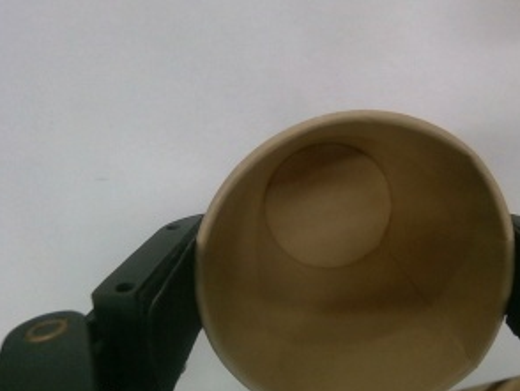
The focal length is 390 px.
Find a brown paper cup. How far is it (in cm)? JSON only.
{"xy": [354, 276], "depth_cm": 15.0}
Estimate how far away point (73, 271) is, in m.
0.222
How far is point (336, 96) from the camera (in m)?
0.209
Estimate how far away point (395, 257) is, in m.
0.145
